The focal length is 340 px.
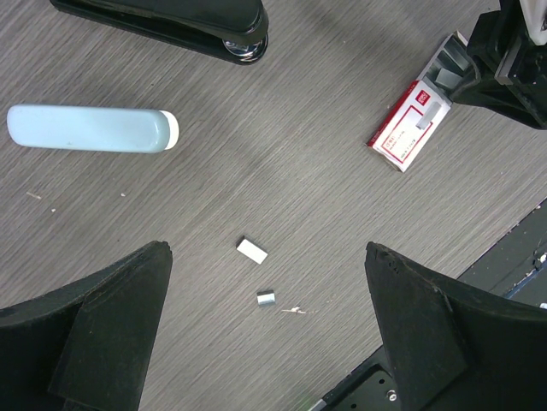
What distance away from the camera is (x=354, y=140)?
292mm

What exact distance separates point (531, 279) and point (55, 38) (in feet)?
1.617

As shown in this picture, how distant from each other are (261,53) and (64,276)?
0.245 metres

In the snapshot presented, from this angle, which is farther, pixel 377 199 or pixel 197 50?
pixel 377 199

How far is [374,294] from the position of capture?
136mm

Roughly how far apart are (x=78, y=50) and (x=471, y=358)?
0.961 ft

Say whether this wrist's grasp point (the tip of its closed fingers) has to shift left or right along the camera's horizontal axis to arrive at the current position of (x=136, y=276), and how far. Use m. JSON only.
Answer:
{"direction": "left", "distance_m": 0.043}

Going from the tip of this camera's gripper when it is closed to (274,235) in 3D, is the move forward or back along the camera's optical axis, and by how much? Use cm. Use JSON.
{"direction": "forward", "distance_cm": 15.2}

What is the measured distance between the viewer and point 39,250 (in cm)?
27.3

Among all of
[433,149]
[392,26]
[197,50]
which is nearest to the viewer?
[197,50]

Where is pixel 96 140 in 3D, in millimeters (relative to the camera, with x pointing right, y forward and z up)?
(-114, 214, 43)

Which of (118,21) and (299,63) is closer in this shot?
(118,21)

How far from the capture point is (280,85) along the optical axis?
0.271m

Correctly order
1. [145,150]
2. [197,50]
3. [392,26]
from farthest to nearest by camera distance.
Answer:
[392,26] > [197,50] > [145,150]

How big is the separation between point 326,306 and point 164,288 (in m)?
0.220

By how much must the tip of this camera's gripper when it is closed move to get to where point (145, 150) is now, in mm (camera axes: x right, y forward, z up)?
(-80, 67, 55)

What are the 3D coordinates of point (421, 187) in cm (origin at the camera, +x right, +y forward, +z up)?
(13.8, 31.3, 1.9)

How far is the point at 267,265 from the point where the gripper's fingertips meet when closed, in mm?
162

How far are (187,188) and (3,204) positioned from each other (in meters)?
0.142

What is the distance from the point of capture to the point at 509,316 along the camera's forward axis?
0.210 feet

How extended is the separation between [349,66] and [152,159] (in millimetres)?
178

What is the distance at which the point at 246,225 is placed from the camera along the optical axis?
29.5 centimetres

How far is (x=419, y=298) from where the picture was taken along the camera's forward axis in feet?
0.313

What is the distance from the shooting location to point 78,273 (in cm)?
28.3

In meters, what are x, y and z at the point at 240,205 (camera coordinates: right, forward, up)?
(-0.029, 0.290, 0.001)

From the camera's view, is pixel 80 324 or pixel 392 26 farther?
pixel 392 26

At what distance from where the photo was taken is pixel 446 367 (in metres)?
0.081
